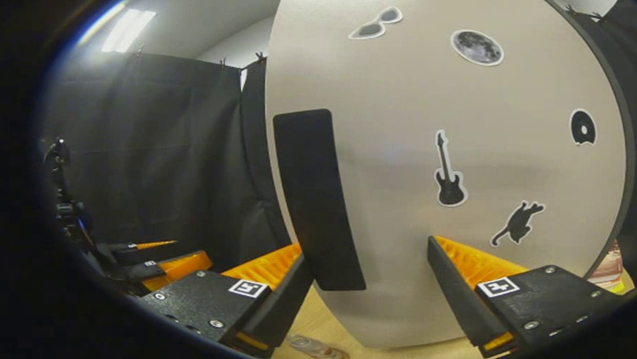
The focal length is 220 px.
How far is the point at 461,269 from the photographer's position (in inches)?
3.38

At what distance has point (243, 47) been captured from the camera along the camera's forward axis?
1.05m

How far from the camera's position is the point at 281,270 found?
0.11m

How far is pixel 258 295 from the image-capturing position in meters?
0.08

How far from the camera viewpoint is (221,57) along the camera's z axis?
1.08 meters

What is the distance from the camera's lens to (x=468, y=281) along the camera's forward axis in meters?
0.07

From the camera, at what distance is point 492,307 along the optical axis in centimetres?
4.3

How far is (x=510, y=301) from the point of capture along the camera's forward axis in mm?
39

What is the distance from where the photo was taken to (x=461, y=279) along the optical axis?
0.07 meters
